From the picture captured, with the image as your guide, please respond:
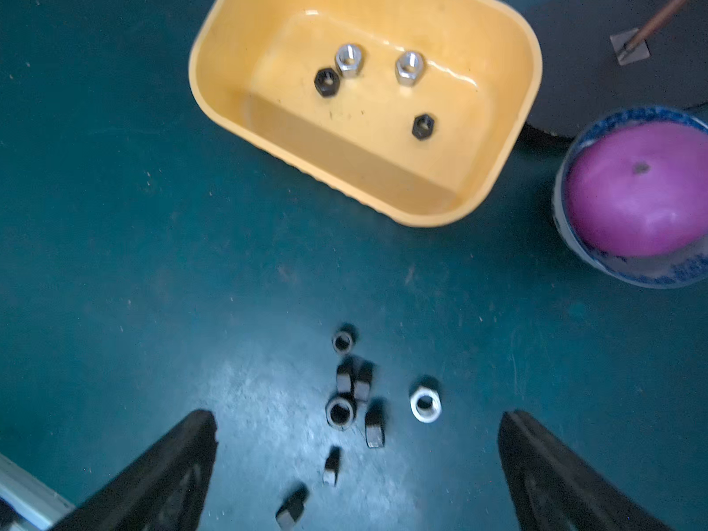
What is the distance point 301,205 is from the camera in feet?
0.929

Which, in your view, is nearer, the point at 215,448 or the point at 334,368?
the point at 215,448

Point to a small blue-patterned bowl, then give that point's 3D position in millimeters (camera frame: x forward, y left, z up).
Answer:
(654, 276), at (206, -206, -7)

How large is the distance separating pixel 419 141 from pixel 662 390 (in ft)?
0.909

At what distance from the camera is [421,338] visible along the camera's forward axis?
26.2cm

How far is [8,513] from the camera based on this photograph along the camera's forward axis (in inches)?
10.70

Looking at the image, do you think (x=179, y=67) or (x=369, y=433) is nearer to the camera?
(x=369, y=433)

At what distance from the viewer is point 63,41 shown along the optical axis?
0.322 metres

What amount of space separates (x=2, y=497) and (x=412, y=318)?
40.4 centimetres

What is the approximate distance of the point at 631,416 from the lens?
0.243m

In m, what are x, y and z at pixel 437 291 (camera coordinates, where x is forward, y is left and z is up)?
(0.265, -0.074, -0.021)

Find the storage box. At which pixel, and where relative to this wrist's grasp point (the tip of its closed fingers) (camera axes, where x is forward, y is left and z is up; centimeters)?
[355,156], offset (18.5, -0.2, 14.6)

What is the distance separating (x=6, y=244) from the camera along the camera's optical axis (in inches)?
11.85

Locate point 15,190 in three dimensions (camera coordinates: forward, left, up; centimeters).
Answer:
(30.7, 35.6, 7.3)

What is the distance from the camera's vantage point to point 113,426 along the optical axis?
0.274 metres

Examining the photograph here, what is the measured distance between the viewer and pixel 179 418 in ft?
0.888

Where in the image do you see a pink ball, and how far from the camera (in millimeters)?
[644,192], 185 millimeters

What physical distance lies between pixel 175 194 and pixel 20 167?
0.588 feet

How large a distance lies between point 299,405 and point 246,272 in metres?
0.123

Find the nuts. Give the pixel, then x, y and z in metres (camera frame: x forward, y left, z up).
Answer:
(349, 60), at (0.285, 0.004, 0.185)

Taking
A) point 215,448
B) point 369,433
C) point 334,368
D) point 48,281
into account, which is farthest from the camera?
point 48,281
